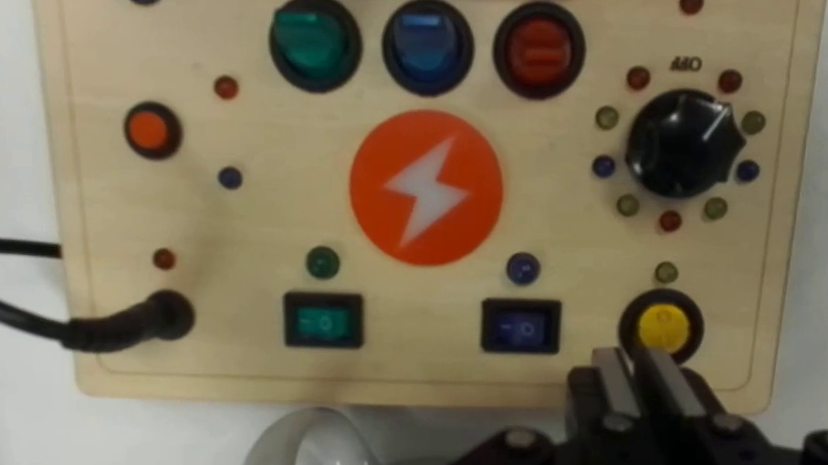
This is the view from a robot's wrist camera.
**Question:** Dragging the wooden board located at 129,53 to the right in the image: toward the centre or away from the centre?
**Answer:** toward the centre

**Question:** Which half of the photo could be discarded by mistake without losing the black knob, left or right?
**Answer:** left

